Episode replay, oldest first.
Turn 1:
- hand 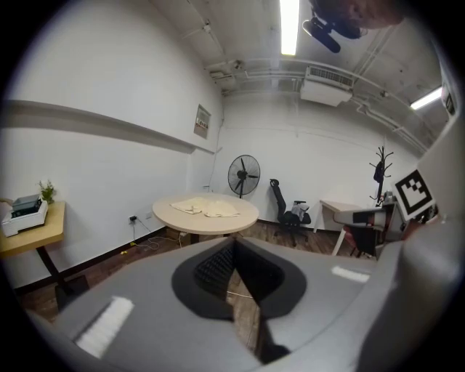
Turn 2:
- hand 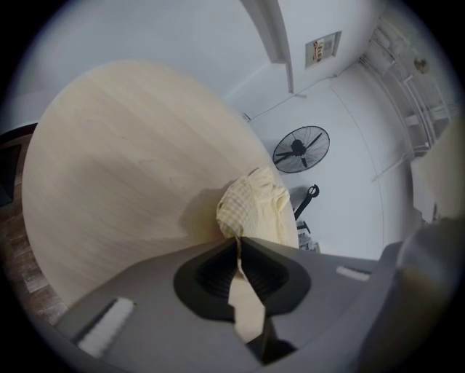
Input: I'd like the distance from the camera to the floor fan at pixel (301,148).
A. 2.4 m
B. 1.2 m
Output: B
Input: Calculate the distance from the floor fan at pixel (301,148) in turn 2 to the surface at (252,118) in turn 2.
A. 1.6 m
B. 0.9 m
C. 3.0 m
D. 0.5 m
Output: B
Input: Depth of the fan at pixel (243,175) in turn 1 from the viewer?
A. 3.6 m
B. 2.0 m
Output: B
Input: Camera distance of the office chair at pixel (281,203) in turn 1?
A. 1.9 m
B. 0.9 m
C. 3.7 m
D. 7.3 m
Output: A
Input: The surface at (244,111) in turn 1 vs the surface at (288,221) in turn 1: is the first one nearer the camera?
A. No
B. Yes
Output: A
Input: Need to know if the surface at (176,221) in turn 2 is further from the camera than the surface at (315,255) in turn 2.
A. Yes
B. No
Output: A
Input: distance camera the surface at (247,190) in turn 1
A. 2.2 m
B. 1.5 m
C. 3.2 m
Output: A
